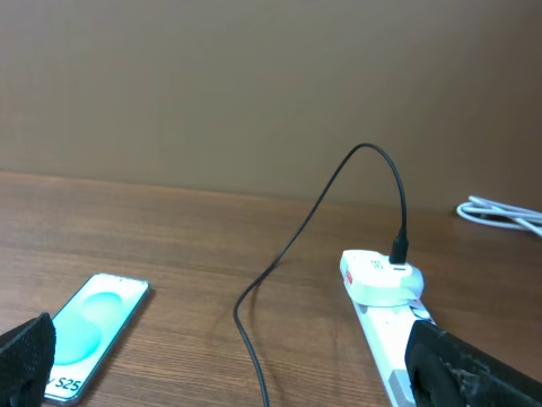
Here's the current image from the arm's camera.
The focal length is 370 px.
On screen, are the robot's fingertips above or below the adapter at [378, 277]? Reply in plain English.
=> In the photo, the robot's fingertips are below the adapter at [378, 277].
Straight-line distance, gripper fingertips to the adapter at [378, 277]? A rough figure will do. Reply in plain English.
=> From the end effector fingertips to the adapter at [378, 277] it is 29 centimeters.
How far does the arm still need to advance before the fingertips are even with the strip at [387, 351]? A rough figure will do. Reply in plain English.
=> In the gripper's forward direction, the gap from the tips to the strip at [387, 351] measures 16 centimeters.
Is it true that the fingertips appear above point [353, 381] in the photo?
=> Yes.
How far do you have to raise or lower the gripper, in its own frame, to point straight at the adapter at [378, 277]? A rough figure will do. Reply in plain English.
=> The gripper's vertical error to the adapter at [378, 277], expressed in its own frame, is 14 centimeters down.
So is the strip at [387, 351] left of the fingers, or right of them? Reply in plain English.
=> Horizontally, the strip at [387, 351] is offset from the gripper to the right.
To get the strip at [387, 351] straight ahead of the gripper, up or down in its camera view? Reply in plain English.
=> In the wrist camera frame, the gripper points at the strip at [387, 351] by going down.
